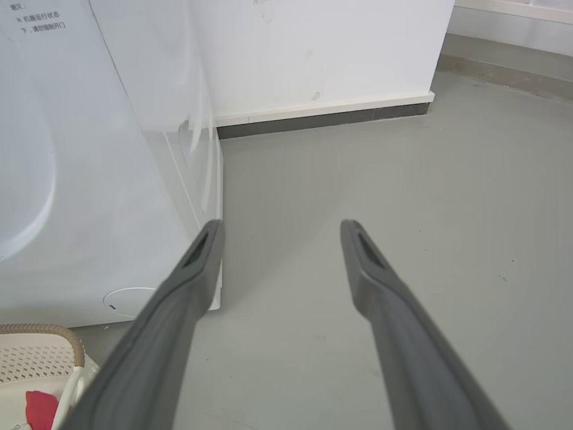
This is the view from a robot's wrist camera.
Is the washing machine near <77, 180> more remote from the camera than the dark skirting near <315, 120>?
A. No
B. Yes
A
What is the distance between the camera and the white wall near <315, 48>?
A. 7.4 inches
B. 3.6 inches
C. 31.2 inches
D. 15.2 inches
C
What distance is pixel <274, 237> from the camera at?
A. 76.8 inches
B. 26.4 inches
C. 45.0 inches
B
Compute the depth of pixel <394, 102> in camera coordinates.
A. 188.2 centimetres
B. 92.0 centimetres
B
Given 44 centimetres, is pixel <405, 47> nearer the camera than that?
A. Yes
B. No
B
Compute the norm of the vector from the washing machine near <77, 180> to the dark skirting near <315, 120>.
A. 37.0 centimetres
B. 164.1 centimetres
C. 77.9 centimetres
C
